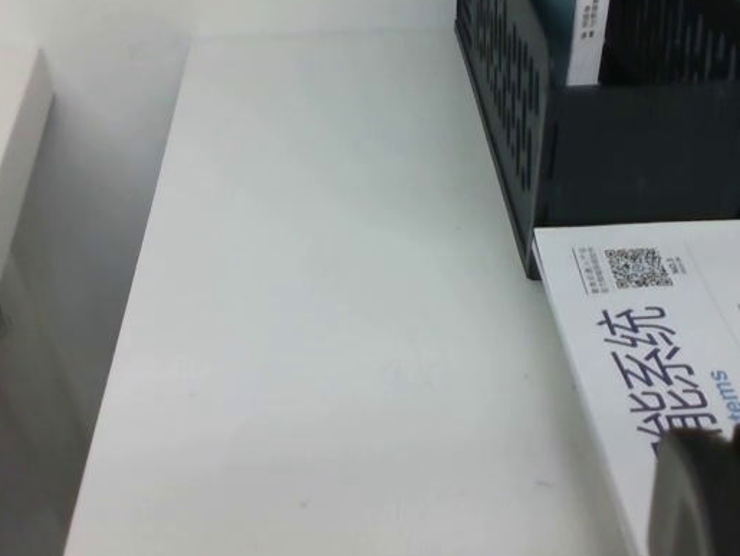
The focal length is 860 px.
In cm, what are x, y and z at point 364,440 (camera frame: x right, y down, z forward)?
(-0.2, 6.0, 32.3)

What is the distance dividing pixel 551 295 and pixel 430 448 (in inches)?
3.16

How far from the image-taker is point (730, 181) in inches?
14.35

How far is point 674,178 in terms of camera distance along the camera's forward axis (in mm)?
363

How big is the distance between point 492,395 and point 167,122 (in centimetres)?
37.9

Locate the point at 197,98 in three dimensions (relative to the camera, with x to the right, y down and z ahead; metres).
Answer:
(-0.106, -0.110, 0.532)

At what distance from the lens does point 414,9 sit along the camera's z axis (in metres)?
0.59

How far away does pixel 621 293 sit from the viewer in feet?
1.13

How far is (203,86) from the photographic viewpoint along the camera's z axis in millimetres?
544

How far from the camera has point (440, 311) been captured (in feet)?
1.24

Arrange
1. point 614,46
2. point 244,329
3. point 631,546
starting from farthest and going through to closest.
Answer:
1. point 614,46
2. point 244,329
3. point 631,546

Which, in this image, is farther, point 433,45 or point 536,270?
point 433,45

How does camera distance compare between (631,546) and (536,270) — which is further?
(536,270)

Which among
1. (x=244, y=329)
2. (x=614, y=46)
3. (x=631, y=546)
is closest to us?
(x=631, y=546)

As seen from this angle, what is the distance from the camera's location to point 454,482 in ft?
1.01

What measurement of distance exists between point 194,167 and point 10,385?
323 millimetres

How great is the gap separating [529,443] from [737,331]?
90mm

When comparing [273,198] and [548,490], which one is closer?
[548,490]

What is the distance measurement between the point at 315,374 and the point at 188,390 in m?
0.05

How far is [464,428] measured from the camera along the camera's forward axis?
1.070 feet

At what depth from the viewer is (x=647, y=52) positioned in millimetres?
472

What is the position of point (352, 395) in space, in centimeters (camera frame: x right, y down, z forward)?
(-0.7, 4.6, 34.0)

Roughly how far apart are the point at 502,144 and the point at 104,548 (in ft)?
0.88
